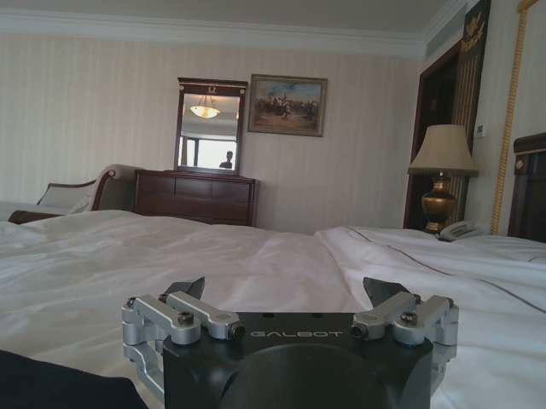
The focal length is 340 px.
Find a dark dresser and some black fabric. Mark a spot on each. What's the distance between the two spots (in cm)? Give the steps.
Dark dresser: at (207, 198), depth ≈ 312.2 cm
Black fabric: at (31, 383), depth ≈ 31.9 cm
Difference across the image ≈ 43.3 cm
Depth difference = 312.2 − 31.9 = 280.3 cm
Total distance = √(difference across the image² + depth difference²) = √(43.3² + 280.3²) = 283.6 cm
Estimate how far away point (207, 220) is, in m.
3.134
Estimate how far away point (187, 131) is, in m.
3.537
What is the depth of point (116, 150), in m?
3.632
